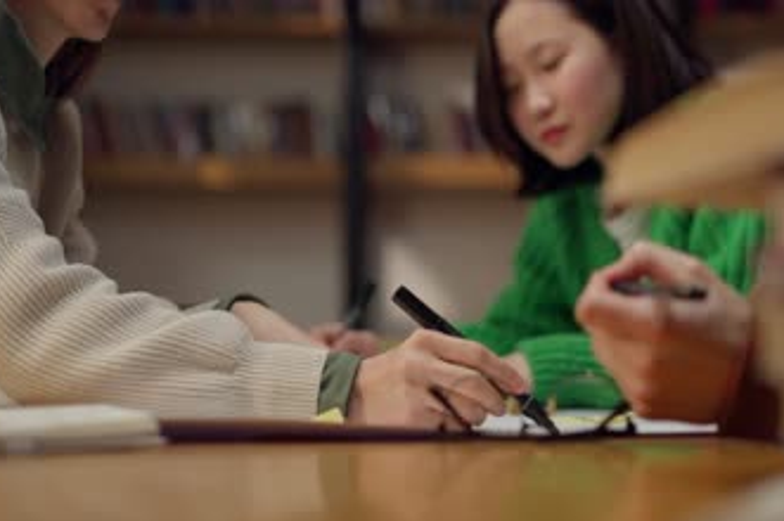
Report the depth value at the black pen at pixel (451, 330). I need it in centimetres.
118.4 cm.
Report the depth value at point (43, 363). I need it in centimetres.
111.9 cm.
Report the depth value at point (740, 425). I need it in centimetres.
110.6 cm.
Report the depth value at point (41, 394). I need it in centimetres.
112.9 cm.
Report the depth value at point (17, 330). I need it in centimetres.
112.4 cm.
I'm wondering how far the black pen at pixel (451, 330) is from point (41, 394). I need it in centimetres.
25.3 cm.
